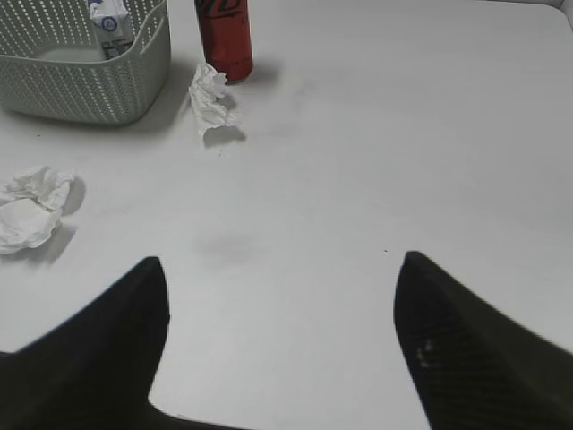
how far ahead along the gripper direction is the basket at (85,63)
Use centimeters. Roughly 33.5 centimeters
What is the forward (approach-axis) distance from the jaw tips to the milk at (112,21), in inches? Roughly 15.8 inches
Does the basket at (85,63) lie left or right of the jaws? Left
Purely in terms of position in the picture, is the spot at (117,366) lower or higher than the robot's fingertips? Lower
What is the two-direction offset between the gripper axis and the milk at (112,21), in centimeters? 17.1 centimeters to the left and 5.0 centimeters up
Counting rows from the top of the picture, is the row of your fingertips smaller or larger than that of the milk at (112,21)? Larger
